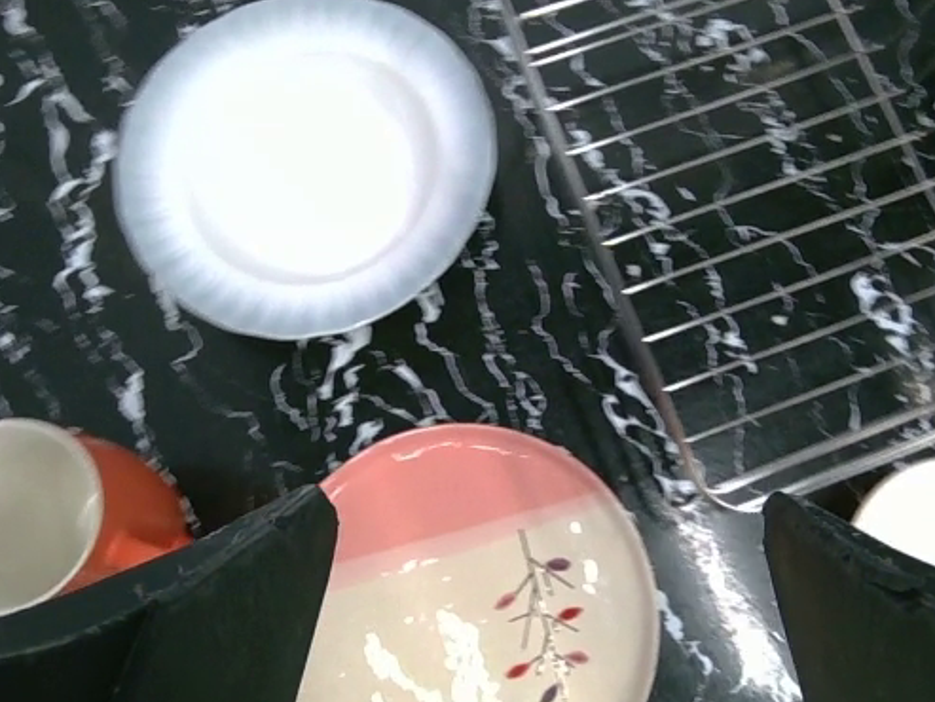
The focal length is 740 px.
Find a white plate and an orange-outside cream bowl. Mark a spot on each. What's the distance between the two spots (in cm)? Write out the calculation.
White plate: pixel (302, 158), depth ≈ 43.5 cm
Orange-outside cream bowl: pixel (25, 511), depth ≈ 36.1 cm
Gap in the image plane ≈ 22.7 cm
Depth gap = 43.5 - 36.1 = 7.4 cm
Straight-line distance = √(gap in the image plane² + depth gap²) = √(22.7² + 7.4²) = 23.9 cm
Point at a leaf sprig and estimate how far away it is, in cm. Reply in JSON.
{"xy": [543, 621], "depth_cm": 39.2}
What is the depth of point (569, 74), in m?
0.464
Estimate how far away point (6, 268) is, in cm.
43.3
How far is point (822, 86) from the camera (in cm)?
46.6
